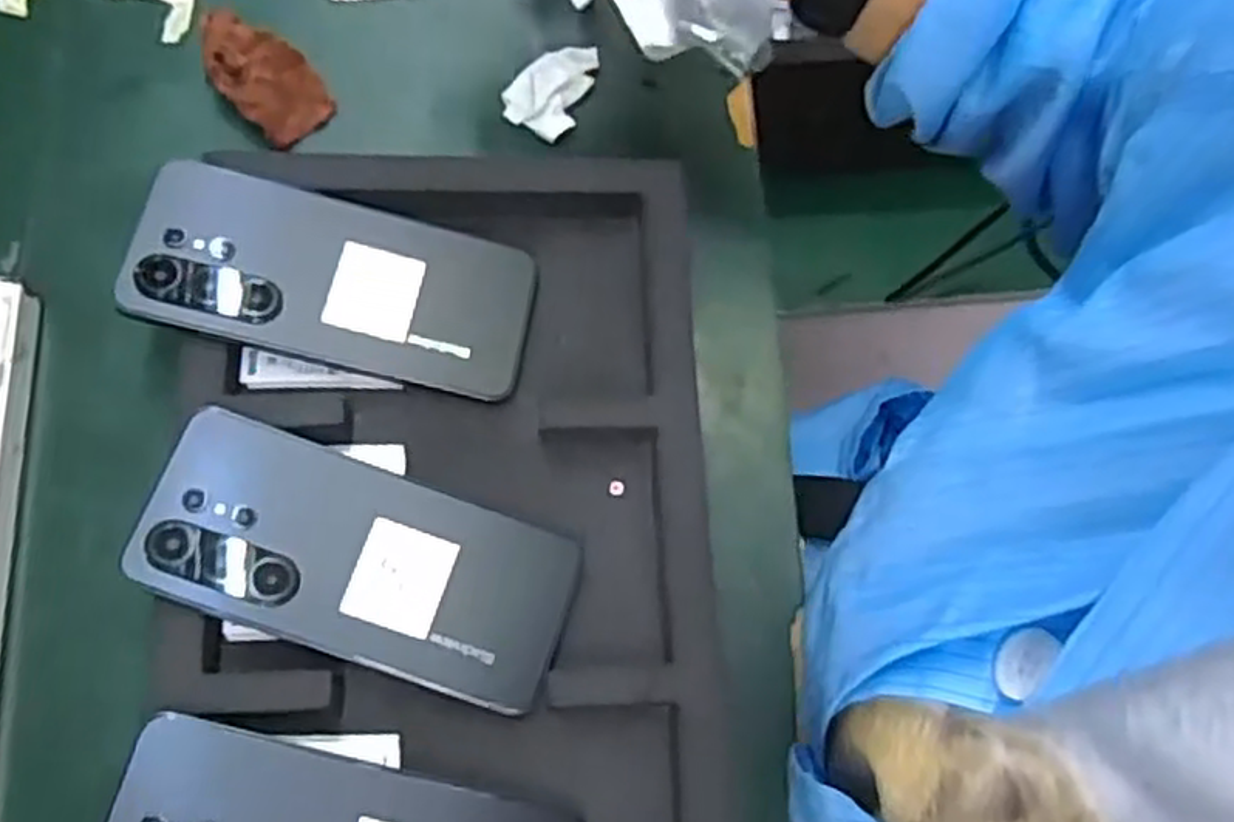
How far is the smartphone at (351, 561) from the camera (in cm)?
40.5
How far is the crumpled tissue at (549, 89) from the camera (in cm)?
51.1
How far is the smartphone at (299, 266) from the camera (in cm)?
44.3
